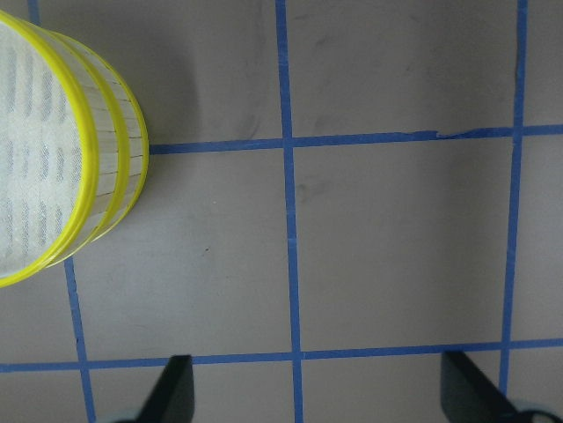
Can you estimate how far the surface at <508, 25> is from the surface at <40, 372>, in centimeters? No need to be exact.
About 62cm.
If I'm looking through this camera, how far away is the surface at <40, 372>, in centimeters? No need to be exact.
About 46cm.
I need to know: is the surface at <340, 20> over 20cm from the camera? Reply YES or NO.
YES.
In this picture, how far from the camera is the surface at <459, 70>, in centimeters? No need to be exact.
About 40cm.
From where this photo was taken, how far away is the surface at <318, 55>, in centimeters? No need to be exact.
About 40cm.
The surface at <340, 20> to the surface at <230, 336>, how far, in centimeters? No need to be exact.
About 35cm.
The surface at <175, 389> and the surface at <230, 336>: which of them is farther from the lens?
The surface at <230, 336>.
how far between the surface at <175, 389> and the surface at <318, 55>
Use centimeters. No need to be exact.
About 35cm.
